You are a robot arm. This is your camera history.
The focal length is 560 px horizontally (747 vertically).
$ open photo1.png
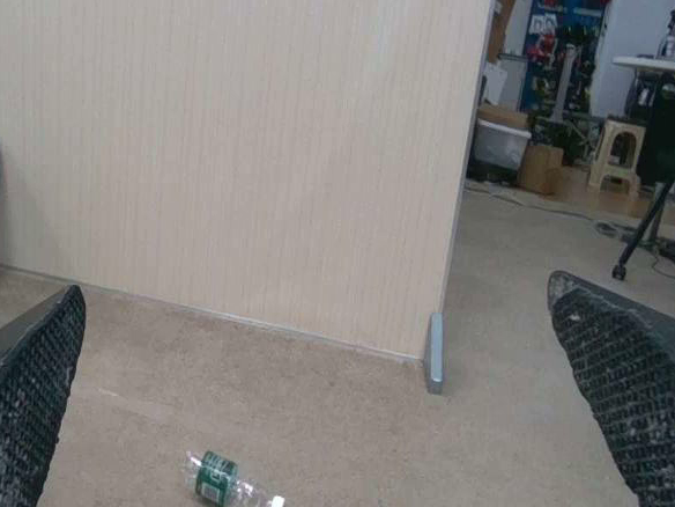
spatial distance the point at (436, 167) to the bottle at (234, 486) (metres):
0.80
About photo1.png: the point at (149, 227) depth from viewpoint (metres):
1.48
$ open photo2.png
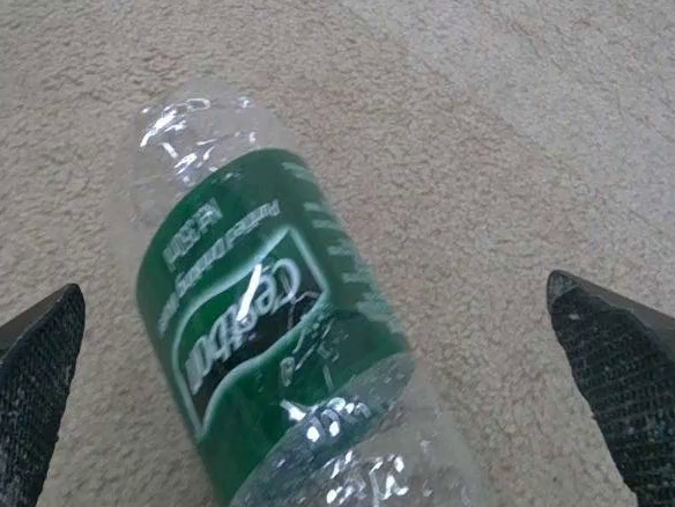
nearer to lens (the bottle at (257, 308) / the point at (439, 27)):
bottle at (257, 308)
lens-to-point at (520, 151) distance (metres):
0.26
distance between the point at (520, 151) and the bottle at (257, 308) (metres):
0.17
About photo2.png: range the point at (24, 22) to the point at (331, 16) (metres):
0.15
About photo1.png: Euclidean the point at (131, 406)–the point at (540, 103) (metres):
5.93
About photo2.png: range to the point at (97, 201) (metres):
0.21
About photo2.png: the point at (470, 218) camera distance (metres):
0.24
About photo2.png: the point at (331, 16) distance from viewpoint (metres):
0.28
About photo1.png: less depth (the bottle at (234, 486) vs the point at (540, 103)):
bottle at (234, 486)
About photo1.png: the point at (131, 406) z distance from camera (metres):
1.08
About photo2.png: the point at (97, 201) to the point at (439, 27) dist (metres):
0.18
